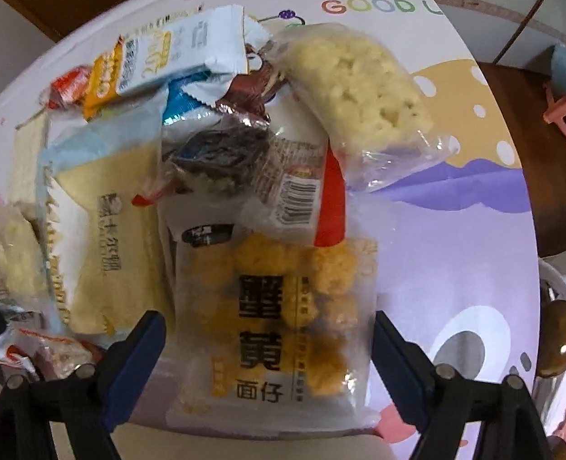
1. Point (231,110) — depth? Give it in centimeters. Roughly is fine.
~14 centimeters
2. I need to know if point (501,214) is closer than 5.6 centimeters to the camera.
no
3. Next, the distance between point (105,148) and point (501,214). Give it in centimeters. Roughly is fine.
~24 centimeters
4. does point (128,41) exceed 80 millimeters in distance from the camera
yes
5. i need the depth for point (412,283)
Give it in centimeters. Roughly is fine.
~14 centimeters
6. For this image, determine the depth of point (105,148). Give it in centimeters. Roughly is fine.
~13 centimeters
